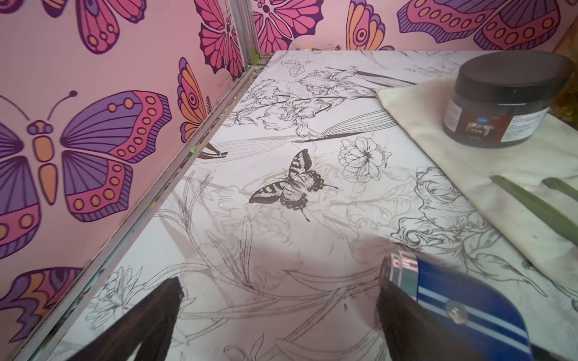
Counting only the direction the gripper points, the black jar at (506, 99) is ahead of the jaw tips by 112 mm.
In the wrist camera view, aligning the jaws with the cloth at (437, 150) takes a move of 163 mm to the right and 17 mm up.
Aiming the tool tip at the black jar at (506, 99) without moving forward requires 187 mm to the right and 66 mm up.
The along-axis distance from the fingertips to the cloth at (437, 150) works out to 135 mm.
